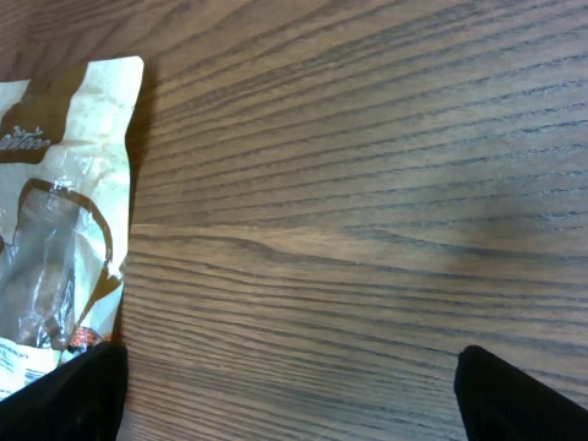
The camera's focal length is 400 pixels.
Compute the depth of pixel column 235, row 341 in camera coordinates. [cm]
19.3
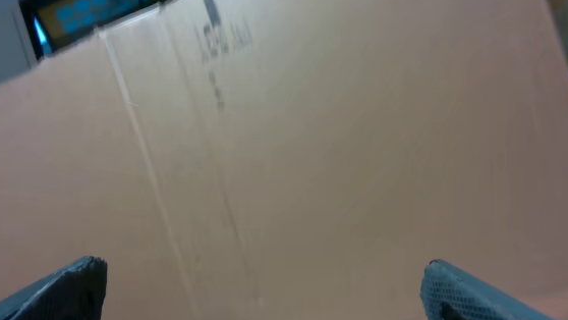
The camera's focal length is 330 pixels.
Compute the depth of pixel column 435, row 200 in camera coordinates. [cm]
62.3
